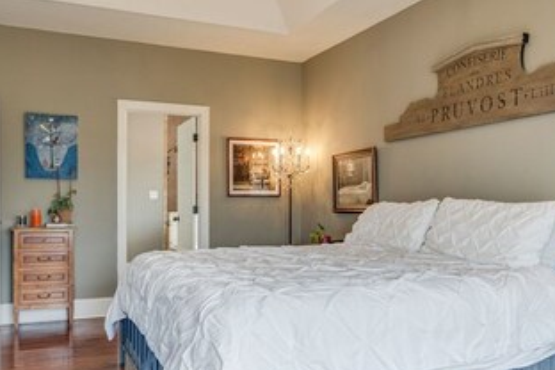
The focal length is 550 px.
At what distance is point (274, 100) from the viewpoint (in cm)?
629

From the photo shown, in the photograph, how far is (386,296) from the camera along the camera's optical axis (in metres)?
2.28

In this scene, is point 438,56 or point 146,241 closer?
point 438,56

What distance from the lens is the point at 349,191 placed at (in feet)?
17.6

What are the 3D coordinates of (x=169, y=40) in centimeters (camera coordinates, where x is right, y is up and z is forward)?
(-109, 145, 557)

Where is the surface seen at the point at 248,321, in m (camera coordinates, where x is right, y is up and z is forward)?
(-0.11, -0.50, 1.99)

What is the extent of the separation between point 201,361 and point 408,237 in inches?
83.4

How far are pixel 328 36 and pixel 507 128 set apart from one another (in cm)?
230

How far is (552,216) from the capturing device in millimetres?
2938

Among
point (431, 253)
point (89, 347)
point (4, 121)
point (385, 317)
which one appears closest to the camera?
point (385, 317)

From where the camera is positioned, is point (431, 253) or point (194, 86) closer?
point (431, 253)

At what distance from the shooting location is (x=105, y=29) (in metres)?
5.24

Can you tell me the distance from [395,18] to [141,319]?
3344mm

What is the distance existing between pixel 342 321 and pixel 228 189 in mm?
4015

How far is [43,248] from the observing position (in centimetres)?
486

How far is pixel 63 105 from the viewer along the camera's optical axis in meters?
5.36

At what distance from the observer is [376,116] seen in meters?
5.03

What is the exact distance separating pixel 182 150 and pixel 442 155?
3142 millimetres

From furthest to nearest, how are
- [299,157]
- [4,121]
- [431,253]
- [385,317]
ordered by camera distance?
1. [299,157]
2. [4,121]
3. [431,253]
4. [385,317]

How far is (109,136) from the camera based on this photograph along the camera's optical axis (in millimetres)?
5515

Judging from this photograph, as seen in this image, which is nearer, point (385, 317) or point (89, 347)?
point (385, 317)

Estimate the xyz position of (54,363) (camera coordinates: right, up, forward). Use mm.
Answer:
(-1571, -1258, 3795)

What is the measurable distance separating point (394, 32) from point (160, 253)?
2.78 m
